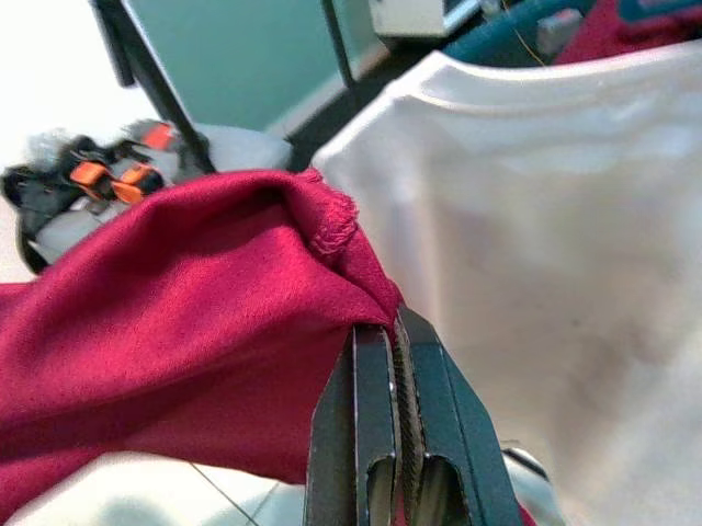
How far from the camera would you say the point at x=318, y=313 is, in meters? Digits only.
0.086
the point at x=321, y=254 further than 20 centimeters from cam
No
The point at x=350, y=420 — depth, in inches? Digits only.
2.8
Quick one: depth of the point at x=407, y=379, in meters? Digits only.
0.079
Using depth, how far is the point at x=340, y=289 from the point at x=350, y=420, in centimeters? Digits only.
2.6
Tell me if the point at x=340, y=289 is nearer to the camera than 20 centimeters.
Yes
